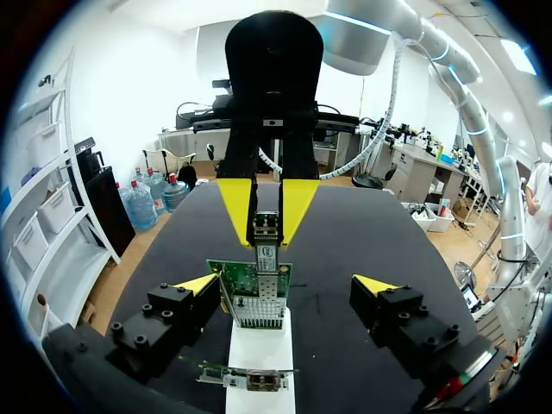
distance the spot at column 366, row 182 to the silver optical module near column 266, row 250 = 165.7 cm
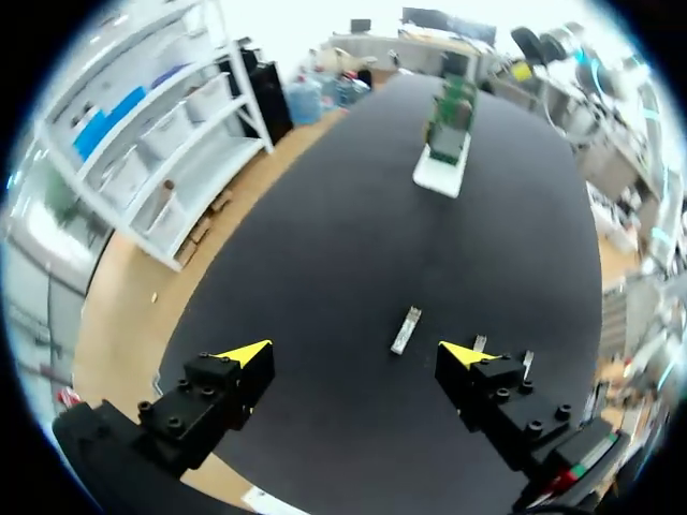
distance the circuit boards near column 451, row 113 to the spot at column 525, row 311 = 29.8 cm
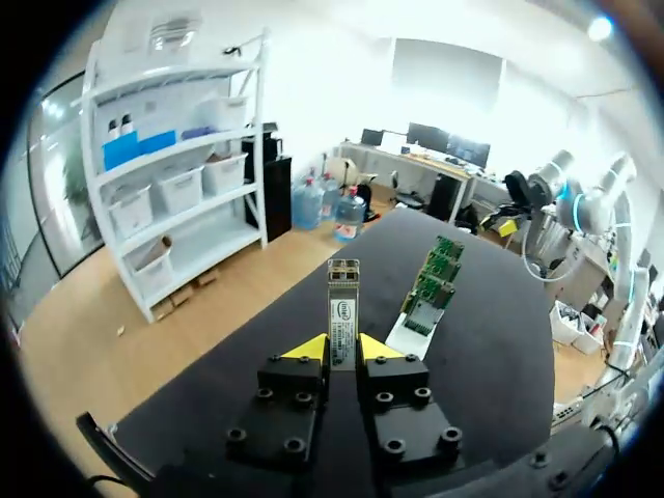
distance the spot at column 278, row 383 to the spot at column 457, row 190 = 272.2 cm
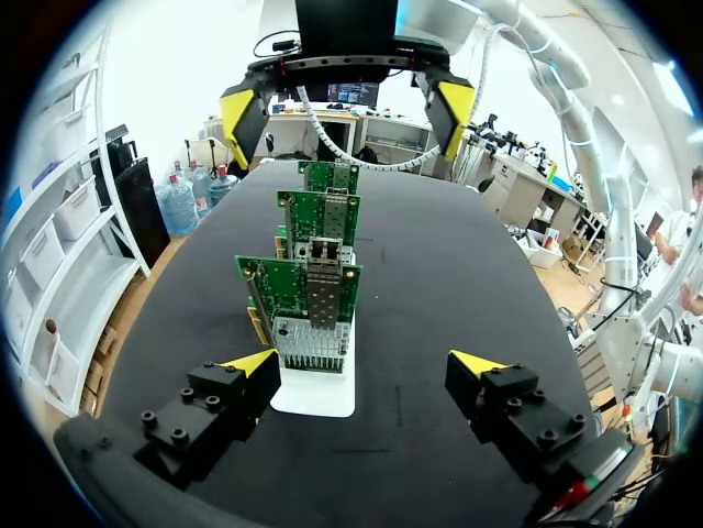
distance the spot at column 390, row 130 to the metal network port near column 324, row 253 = 283.9 cm
